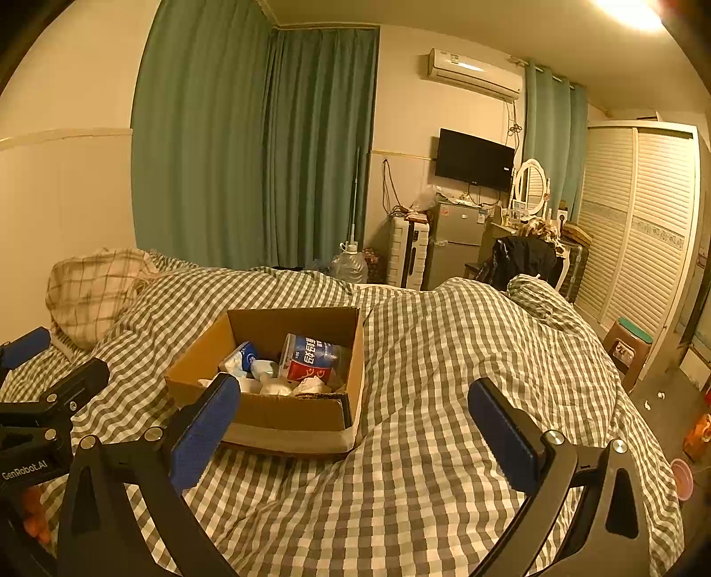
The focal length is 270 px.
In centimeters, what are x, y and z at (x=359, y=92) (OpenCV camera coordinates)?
(2.6, -171.4, 181.8)

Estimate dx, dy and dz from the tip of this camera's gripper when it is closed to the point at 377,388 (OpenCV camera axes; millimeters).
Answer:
(28, 91, 232)

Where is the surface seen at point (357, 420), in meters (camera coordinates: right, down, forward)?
(0.002, 0.141, 0.287)

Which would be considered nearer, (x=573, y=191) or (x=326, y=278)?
(x=326, y=278)

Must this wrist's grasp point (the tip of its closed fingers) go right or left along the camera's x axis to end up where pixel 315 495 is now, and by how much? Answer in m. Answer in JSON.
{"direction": "left", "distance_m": 0.040}

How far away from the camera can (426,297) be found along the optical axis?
518 mm

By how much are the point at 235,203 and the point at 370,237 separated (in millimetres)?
1182

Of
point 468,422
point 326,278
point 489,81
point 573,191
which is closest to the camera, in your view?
point 468,422

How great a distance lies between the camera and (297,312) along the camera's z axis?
0.402 metres

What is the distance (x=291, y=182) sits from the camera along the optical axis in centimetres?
215.1

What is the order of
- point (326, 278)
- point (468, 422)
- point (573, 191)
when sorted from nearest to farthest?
1. point (468, 422)
2. point (326, 278)
3. point (573, 191)

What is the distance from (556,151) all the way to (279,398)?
2.942m

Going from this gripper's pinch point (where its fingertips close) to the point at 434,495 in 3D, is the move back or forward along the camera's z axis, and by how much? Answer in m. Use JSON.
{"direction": "forward", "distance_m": 0.045}

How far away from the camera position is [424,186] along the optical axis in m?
2.145

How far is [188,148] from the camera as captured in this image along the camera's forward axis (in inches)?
40.08

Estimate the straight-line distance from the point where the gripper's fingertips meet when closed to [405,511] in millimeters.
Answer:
142

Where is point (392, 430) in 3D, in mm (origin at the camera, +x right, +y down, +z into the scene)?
(40, 146, 270)

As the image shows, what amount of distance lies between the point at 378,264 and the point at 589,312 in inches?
83.07

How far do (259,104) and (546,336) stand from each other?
2.441 m

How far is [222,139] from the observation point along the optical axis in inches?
52.41

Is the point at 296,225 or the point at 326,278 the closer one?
the point at 326,278

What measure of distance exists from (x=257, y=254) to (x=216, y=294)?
74.37 inches

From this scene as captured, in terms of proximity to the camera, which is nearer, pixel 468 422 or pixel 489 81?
pixel 468 422

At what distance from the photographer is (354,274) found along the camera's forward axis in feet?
6.203

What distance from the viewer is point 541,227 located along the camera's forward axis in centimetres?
128.1

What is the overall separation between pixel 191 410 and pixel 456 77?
2.609 meters

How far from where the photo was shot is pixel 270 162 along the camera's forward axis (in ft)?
6.630
